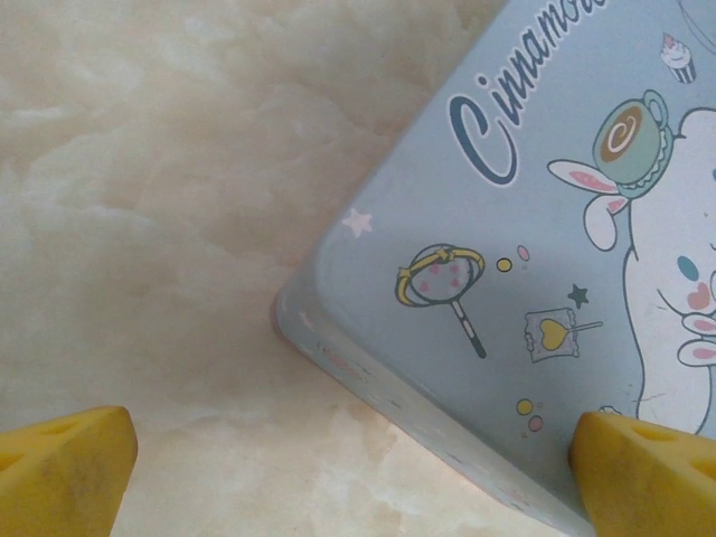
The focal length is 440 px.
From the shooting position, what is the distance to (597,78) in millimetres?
119

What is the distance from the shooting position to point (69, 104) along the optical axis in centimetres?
14.8

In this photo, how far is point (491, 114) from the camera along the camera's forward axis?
0.104 m

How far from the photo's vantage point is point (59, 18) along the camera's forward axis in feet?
0.502

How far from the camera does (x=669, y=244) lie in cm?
11.6

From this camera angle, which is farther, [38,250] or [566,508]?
[38,250]

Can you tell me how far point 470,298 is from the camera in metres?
0.092

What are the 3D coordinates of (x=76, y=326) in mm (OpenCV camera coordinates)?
(-85, 17, 135)

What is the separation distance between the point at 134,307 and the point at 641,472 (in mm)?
139

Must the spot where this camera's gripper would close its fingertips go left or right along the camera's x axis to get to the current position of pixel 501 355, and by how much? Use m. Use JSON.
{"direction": "right", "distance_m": 0.031}

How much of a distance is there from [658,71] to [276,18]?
139 millimetres

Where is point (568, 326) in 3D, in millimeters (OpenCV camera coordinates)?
(50, 12, 100)

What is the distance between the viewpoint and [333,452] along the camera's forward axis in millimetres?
151

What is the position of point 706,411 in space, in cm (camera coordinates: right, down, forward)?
(8.9, 3.5, 10.9)

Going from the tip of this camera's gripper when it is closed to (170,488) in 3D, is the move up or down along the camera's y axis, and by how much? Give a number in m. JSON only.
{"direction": "down", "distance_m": 0.032}

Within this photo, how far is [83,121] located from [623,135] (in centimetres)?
16.9

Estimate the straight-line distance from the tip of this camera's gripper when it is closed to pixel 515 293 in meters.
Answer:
0.046

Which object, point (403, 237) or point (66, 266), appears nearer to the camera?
point (403, 237)

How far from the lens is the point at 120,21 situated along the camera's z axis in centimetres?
15.9

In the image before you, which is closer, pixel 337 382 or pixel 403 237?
pixel 403 237

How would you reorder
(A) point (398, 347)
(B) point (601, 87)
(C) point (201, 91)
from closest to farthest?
(A) point (398, 347) < (B) point (601, 87) < (C) point (201, 91)

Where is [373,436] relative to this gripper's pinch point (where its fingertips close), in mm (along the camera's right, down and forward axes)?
(7, 24, 63)

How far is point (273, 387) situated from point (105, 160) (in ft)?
0.314

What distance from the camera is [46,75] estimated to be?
0.148 meters

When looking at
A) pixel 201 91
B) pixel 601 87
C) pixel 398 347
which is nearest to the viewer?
pixel 398 347

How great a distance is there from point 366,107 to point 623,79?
0.310ft

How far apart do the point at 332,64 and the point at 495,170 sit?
112mm
